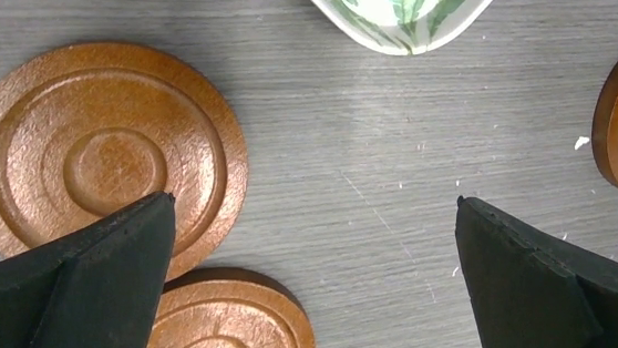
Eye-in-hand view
Please report the left/right offset of the coaster at pixel column 105, row 126 from the gripper. In millimetres, please. Number only. Use signs: + is left.
Answer:
84
i need the depth for the coaster at pixel column 105, row 126
In millimetres, please. Number only.
Answer:
191
